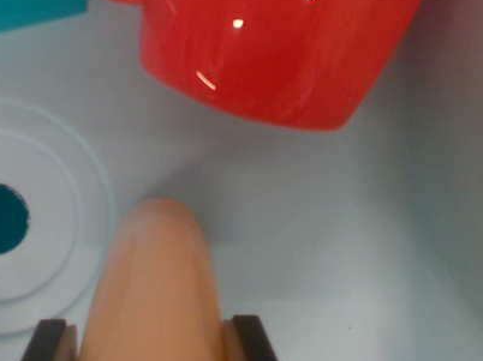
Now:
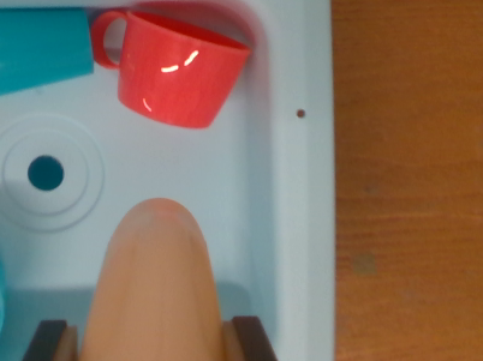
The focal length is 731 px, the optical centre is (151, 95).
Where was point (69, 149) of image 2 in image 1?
[39, 170]
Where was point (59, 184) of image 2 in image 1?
[20, 241]
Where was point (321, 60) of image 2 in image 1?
out of view
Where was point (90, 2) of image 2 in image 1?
out of view
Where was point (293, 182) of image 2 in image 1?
out of view
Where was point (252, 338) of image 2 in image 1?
on the gripper
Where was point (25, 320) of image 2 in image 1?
out of view
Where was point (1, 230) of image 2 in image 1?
out of view
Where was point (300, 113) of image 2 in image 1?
out of view
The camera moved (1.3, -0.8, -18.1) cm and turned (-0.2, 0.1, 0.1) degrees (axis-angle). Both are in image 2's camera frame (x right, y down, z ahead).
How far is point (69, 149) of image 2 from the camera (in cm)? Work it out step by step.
Same point in image 1: (39, 170)
Lens distortion: small
With the camera's turn undone = (39, 170) rotated by (0.2, -0.1, -0.1) degrees = (38, 168)
Shift in x = 38 - 69 = -31 px
Pixels from centre = 38 - 151 = -113 px
Depth = (focal length * move right - pixels from centre * move ahead) / shift = (731 * 1.3 - (-113) * (-18.1)) / (-31) = (950.3 - 2045.3) / (-31) = -1095 / (-31) = 35.3 cm
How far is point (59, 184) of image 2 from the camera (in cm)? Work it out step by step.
Same point in image 1: (20, 241)
Lens distortion: small
With the camera's turn undone = (20, 241) rotated by (0.2, -0.1, -0.1) degrees = (19, 239)
Shift in y = 239 - 184 = 55 px
Pixels from centre = 239 - 95 = 144 px
Depth = (focal length * move down - pixels from centre * move ahead) / shift = (731 * (-0.8) - 144 * (-18.1)) / 55 = (-584.8 - (-2606.4)) / 55 = 2021.6 / 55 = 36.8 cm
